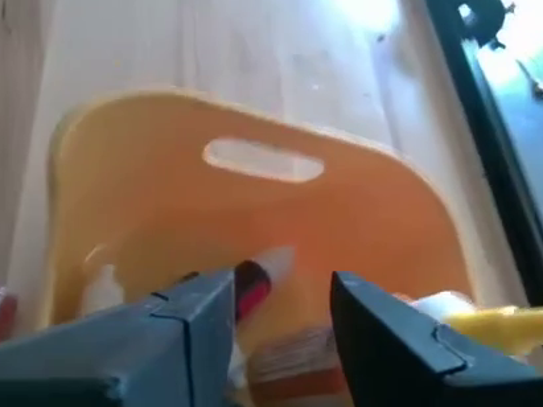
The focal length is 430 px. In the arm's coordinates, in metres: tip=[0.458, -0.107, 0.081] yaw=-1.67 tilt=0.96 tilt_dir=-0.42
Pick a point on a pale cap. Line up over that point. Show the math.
Pale cap: at (276, 262)
Spot straight below the gripper: (187, 352)
Gap right in the picture: about 0.034 m
Gap up in the picture: about 0.041 m
Picture right, in the arm's axes = (cos(yaw), sin(yaw)) = (cos(-1.67), sin(-1.67)) = (-0.099, -0.995)
Picture up, in the arm's axes = (-sin(yaw), cos(yaw)) = (0.995, -0.099)
Move = gap right * picture right + gap up * picture up = 0.034 * (-0.099, -0.995) + 0.041 * (0.995, -0.099) = (0.037, -0.038) m
Goal = tip + move = (0.458, -0.107) + (0.037, -0.038) = (0.495, -0.145) m
Length of the move = sqrt(0.037^2 + (-0.038)^2) = 0.053 m
Already lined up (within 0.02 m)? 0.053 >= 0.02, so no
